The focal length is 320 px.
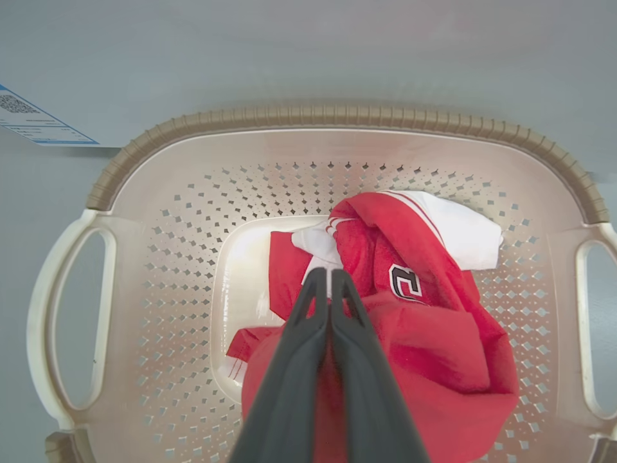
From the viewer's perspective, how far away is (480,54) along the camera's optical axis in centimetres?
17.2

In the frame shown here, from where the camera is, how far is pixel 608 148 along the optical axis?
25.0cm

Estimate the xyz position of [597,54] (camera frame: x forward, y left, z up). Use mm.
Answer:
(154, -154, 96)

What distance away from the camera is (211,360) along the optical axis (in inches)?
10.03

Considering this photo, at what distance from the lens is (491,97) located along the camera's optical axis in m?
0.210

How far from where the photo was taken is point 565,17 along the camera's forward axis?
13.7cm

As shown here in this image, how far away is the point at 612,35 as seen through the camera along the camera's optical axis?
14.0 cm

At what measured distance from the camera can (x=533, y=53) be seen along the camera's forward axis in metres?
0.164

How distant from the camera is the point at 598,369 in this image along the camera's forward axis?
0.317 m

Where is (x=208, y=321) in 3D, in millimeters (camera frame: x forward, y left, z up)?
(262, 81, -74)

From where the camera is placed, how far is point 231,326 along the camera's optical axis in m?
0.274
